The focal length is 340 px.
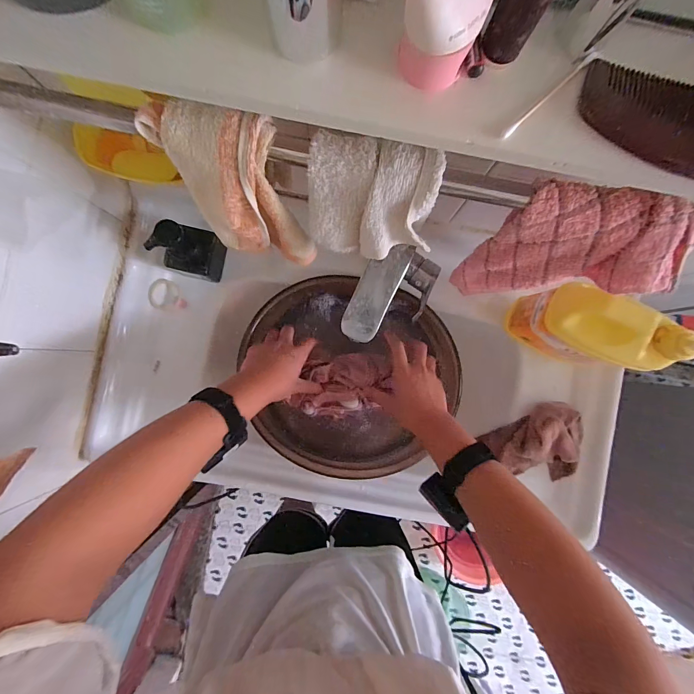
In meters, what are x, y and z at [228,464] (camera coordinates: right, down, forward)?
(-0.179, 0.177, 0.518)

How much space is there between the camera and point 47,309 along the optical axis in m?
0.427

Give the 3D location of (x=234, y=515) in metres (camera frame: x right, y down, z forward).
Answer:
(-0.407, 0.609, 1.239)

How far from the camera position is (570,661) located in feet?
0.939

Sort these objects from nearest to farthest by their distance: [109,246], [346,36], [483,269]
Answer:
[346,36], [483,269], [109,246]

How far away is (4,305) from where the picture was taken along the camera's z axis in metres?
0.369

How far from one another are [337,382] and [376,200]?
1.060 feet

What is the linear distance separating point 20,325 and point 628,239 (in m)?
0.612

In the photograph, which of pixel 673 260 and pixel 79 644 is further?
pixel 673 260

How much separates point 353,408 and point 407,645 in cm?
30.6

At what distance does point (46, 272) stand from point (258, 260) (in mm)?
271

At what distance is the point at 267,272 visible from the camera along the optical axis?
58.0 centimetres

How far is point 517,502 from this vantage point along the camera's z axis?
36.6cm

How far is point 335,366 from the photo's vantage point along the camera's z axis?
1.836ft

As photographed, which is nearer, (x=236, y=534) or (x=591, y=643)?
(x=591, y=643)

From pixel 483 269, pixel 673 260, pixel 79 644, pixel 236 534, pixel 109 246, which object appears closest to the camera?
pixel 79 644

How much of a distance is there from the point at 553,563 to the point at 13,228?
63.7 cm

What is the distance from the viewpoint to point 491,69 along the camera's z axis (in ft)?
0.638

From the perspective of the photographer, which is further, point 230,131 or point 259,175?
point 259,175

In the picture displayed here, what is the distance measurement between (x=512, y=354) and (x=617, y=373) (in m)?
0.149

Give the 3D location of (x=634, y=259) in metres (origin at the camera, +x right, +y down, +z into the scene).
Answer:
(0.231, -0.070, 0.275)

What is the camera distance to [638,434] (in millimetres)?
1215

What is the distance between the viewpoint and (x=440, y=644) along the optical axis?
0.457m
